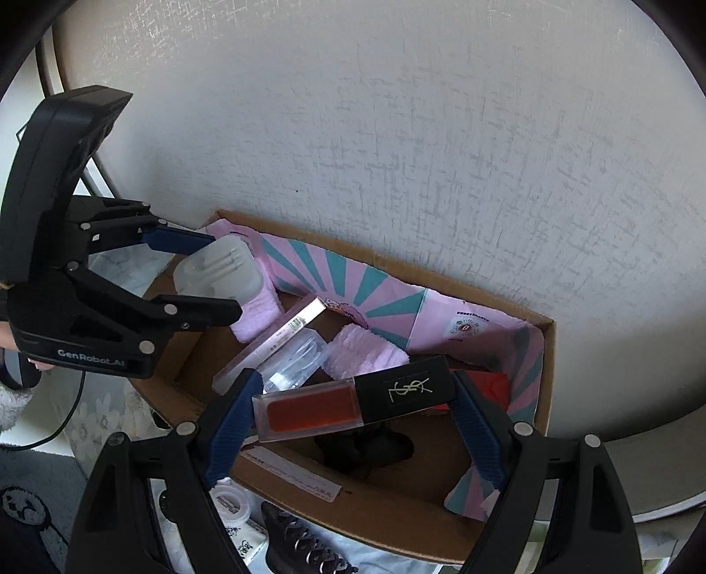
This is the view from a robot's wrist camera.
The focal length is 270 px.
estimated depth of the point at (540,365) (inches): 6
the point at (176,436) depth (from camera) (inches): 3
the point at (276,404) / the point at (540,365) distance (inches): 6
